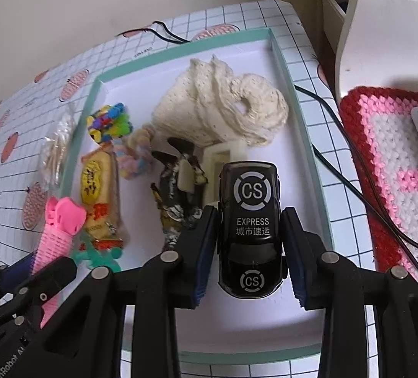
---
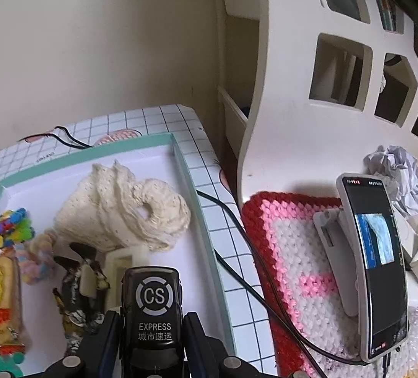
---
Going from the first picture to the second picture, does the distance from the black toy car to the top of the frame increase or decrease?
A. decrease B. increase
B.

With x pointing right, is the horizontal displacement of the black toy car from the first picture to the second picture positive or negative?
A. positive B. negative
B.

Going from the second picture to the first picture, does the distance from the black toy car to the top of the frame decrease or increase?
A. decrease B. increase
A.

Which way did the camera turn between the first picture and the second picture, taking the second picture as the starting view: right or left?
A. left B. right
A.

